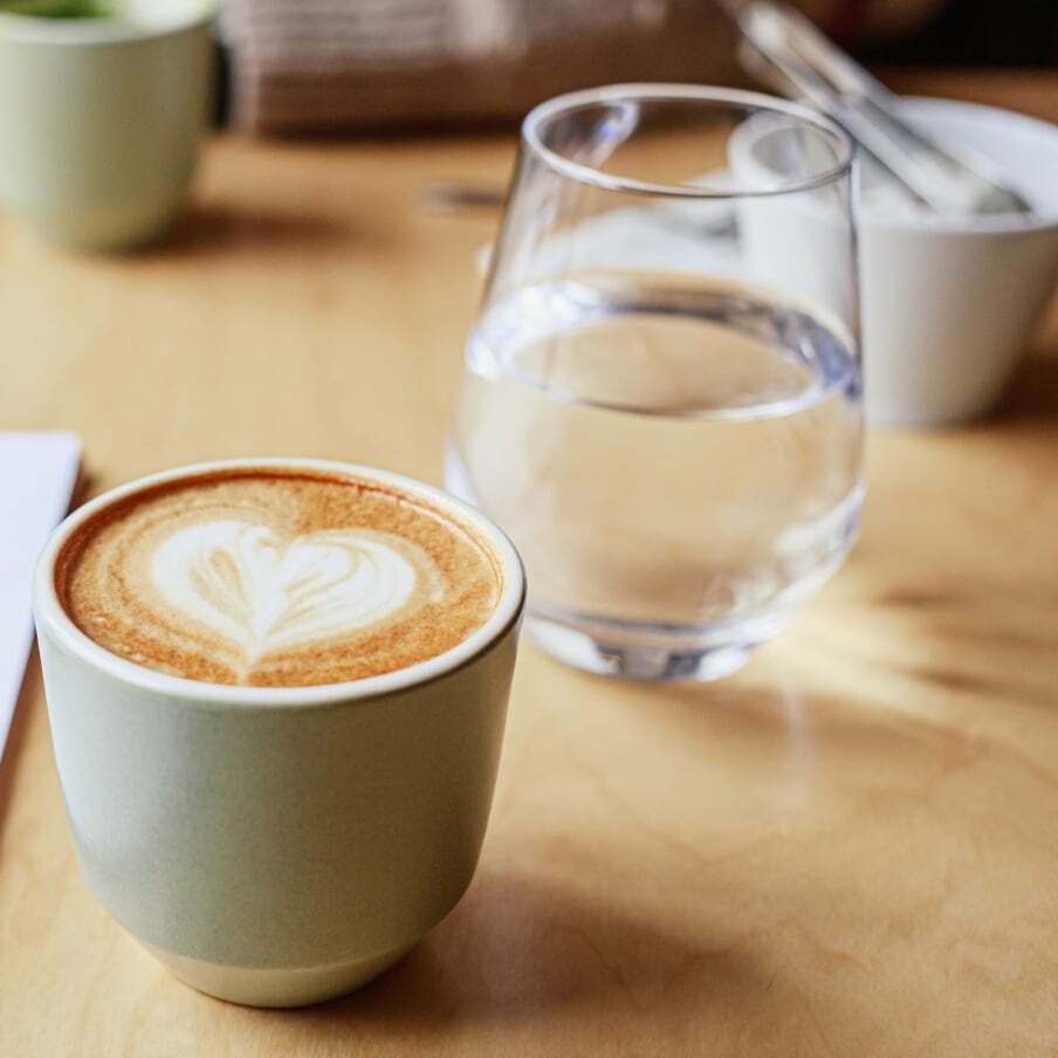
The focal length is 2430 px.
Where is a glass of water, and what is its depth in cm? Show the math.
Position in the image: (668, 375)
Edge pixels: (653, 674), (685, 90)
Apparent size = sqrt((685 - 653)^2 + (674 - 90)^2) = 585 px
Physical size: about 12.1 cm
Depth = focal length * physical size / apparent size = 2430 * 12.1 / 585 = 50.3 cm
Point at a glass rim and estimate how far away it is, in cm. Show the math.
Position in the image: (686, 97)
Edge pixels: (521, 129), (851, 146)
Apparent size = sqrt((851 - 521)^2 + (146 - 129)^2) = 330 px
Physical size: about 6.9 cm
Depth = focal length * physical size / apparent size = 2430 * 6.9 / 330 = 50.8 cm
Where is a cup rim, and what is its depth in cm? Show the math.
Position in the image: (284, 695)
Edge pixels: (35, 604), (527, 590)
Apparent size = sqrt((527 - 35)^2 + (604 - 590)^2) = 492 px
Physical size: about 7.9 cm
Depth = focal length * physical size / apparent size = 2430 * 7.9 / 492 = 39.0 cm
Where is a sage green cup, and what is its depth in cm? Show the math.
Position in the image: (277, 790)
Edge pixels: (67, 805), (493, 769)
Apparent size = sqrt((493 - 67)^2 + (805 - 769)^2) = 428 px
Physical size: about 7.0 cm
Depth = focal length * physical size / apparent size = 2430 * 7.0 / 428 = 39.7 cm
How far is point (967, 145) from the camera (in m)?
0.649
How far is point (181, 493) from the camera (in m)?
0.446
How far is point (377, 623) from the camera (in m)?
0.412
